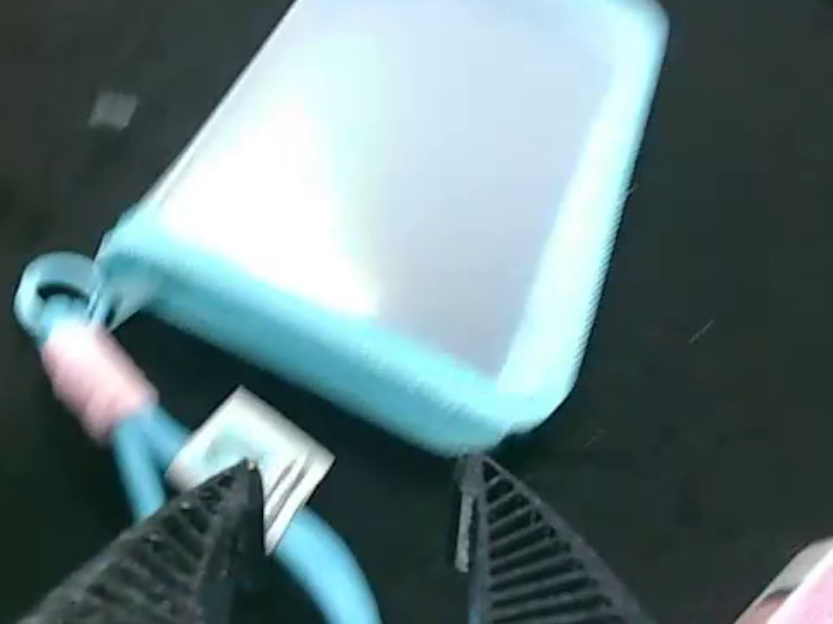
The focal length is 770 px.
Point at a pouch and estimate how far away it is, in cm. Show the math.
Pixel: (401, 245)
Endpoints: (225, 94), (613, 243)
Size in the image = √((613 − 225)² + (243 − 94)²) = 416 px
Real size ≈ 13.3 cm
Depth = focal length × real size / size in the image = 770 × 13.3 / 416 = 24.6 cm
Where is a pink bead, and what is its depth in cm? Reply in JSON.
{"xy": [89, 378], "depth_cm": 19.7}
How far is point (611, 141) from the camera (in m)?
0.271
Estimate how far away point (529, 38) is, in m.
0.288
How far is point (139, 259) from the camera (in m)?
0.205
